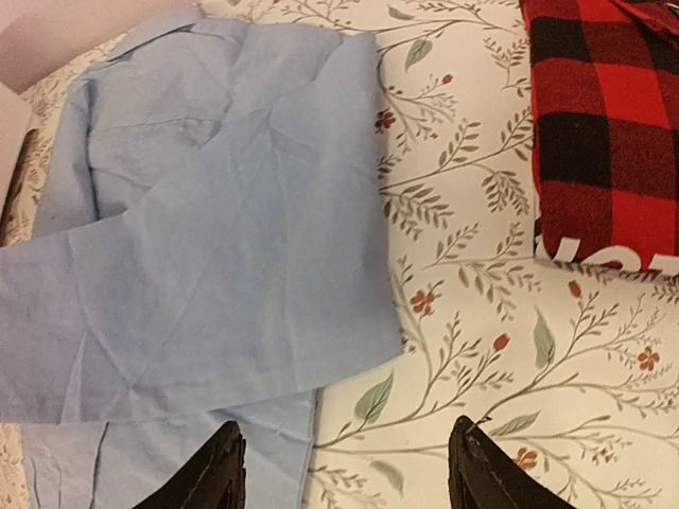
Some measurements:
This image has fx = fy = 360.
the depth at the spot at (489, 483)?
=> 6.3 centimeters
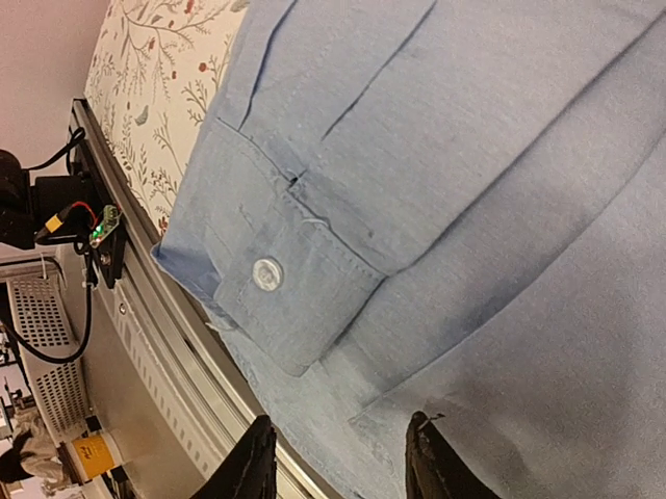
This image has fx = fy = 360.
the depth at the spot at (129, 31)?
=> 24.8 centimeters
